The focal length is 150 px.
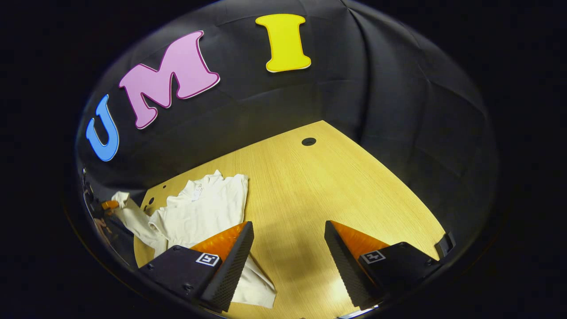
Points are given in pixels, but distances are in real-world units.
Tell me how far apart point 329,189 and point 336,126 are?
1.465 feet

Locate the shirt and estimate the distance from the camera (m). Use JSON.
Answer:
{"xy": [201, 210], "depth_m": 0.348}

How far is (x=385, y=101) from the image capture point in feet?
1.380

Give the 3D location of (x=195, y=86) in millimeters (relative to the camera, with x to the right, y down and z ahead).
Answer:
(-282, -277, 320)

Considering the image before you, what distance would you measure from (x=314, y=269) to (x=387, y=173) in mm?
296

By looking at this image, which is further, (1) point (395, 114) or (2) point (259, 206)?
(1) point (395, 114)

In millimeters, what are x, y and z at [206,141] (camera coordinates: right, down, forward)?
(-312, -100, 501)

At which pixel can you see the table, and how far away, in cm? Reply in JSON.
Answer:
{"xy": [310, 186], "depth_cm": 34.1}

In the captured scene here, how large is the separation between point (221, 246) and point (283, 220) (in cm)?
21.0

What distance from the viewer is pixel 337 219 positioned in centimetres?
25.1

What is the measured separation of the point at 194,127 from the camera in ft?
1.421

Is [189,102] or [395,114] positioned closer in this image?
[189,102]

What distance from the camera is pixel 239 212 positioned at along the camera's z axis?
1.016 ft

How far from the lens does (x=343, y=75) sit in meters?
0.449

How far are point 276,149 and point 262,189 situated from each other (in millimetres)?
199

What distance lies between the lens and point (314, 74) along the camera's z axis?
42.7 centimetres

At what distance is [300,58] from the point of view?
0.361 m

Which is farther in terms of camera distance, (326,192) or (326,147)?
(326,147)

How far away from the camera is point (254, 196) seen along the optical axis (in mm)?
366
